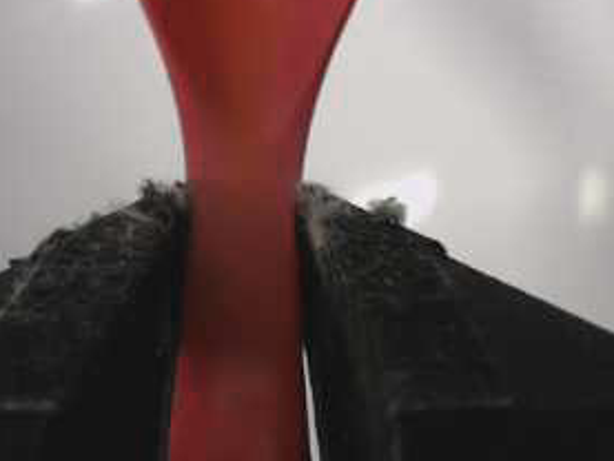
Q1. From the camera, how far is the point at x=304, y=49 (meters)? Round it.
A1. The range from the camera to the point at x=304, y=49 is 0.17 meters.

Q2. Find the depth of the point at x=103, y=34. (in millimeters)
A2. In this image, the depth of the point at x=103, y=34 is roughly 255 millimeters.

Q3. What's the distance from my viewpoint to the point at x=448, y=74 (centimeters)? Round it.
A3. The z-distance from the camera to the point at x=448, y=74 is 25 centimeters.

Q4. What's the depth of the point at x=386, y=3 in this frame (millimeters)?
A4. From the viewpoint of this photo, the point at x=386, y=3 is 251 millimeters away.

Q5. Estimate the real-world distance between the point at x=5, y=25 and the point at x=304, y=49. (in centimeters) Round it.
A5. A straight line from the point at x=5, y=25 to the point at x=304, y=49 would be 10 centimeters long.

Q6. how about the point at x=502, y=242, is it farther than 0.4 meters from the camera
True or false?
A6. False

